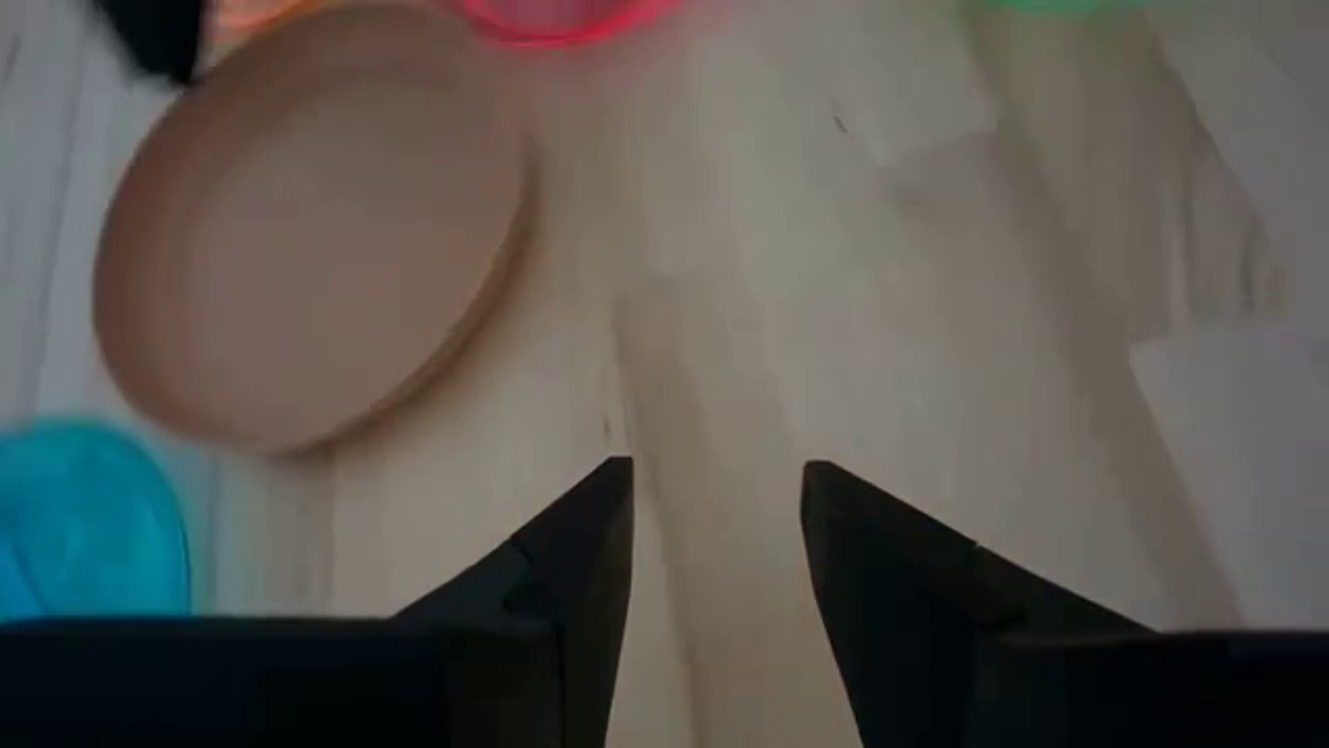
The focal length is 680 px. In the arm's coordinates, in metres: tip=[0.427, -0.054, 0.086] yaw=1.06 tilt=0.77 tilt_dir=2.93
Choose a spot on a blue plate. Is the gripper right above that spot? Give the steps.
Blue plate: pixel (94, 551)
Going straight down, the gripper lands at: (793, 561)
Gap right in the image ~ -0.252 m
Gap up in the image ~ 0.009 m
Image right, in the arm's axes = (cos(yaw), sin(yaw)) = (cos(1.06), sin(1.06)) = (0.489, 0.872)
Image up, in the arm's axes = (-sin(yaw), cos(yaw)) = (-0.872, 0.489)
Move = gap right * image right + gap up * image up = -0.252 * (0.489, 0.872) + 0.009 * (-0.872, 0.489) = (-0.131, -0.215) m
Goal = tip + move = (0.427, -0.054) + (-0.131, -0.215) = (0.296, -0.269) m
Distance to move = sqrt((-0.131)**2 + (-0.215)**2) = 0.252 m
Lined up (within 0.02 m)? 0.252 >= 0.02, so no
